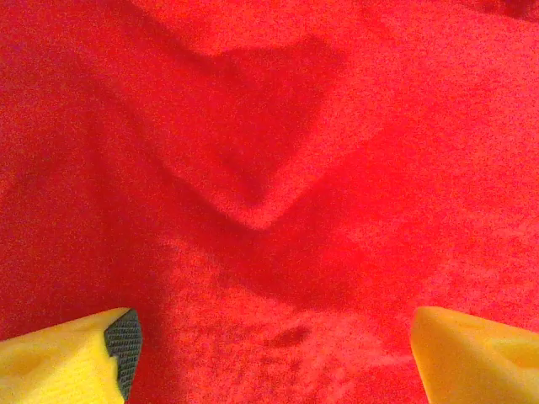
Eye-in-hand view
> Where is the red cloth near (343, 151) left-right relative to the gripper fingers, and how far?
Right 26 millimeters.
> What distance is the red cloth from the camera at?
Around 125 millimeters.
